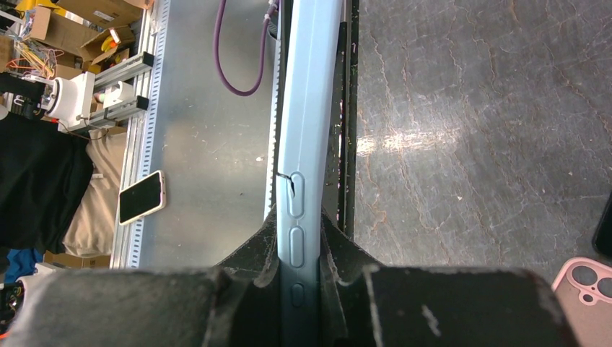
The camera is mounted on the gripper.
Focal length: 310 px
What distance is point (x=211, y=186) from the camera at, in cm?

55.8

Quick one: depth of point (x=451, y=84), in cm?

35.7

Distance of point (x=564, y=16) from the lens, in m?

0.306

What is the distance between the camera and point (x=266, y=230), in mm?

107

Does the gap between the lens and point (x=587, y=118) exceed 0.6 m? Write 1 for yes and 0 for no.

0

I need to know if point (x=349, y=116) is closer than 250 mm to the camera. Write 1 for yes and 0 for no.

0

